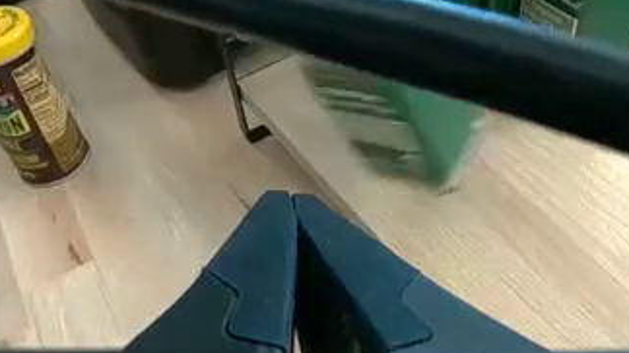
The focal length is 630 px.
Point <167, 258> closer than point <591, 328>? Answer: no
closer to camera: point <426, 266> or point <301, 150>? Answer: Of point <426, 266> and point <301, 150>, the one in front from the camera's view is point <426, 266>.
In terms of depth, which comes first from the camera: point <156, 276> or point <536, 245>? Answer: From the camera's viewpoint, the closer of point <156, 276> and point <536, 245> is point <536, 245>.
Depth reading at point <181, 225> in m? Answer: The z-distance from the camera to point <181, 225> is 0.357 m.
